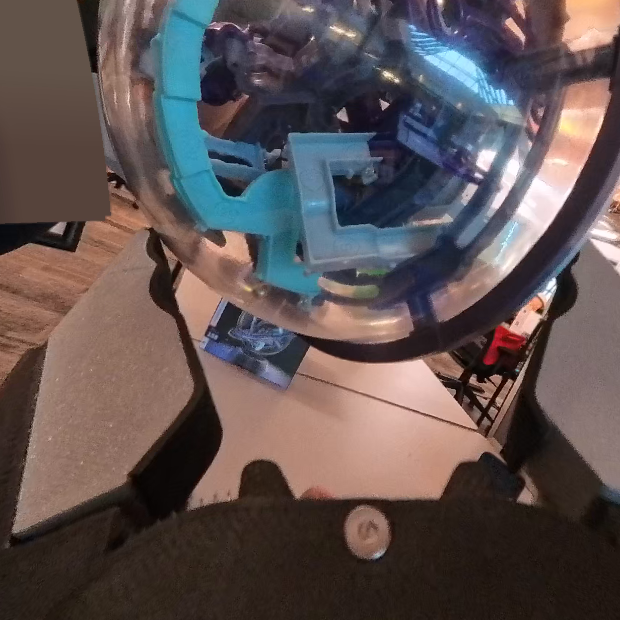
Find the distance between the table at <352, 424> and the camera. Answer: 756 mm
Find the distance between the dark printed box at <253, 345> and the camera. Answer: 747 mm
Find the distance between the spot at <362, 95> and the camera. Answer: 86 mm
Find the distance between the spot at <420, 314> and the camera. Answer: 97 mm
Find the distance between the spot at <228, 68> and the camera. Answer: 92 mm
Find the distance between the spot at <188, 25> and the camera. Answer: 87 mm
